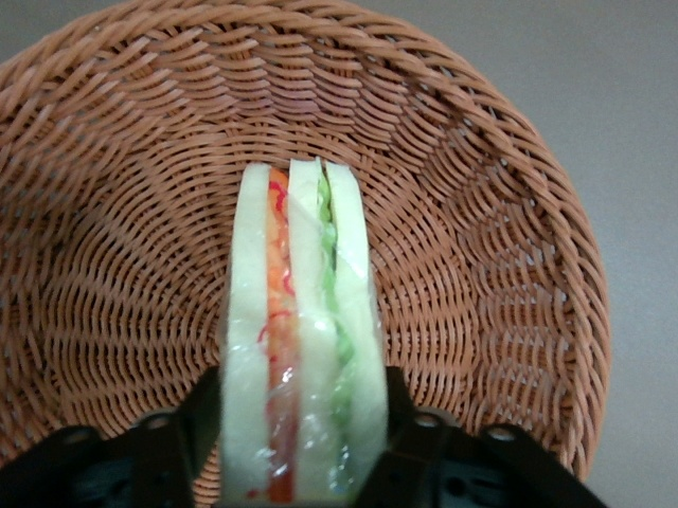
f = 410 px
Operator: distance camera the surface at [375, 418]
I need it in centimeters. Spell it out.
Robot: thirteen centimetres
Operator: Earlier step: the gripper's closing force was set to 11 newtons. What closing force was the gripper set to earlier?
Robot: 11 newtons
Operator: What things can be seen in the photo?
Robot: A wrapped sandwich, a woven basket, a black gripper and a grey surface.
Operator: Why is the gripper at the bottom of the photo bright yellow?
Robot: The gripper isn't bright yellow; it is black.
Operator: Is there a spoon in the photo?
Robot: No, there isn't one.
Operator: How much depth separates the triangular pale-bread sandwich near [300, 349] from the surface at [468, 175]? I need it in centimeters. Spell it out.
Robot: four centimetres
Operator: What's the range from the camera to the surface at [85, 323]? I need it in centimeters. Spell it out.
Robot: twenty centimetres
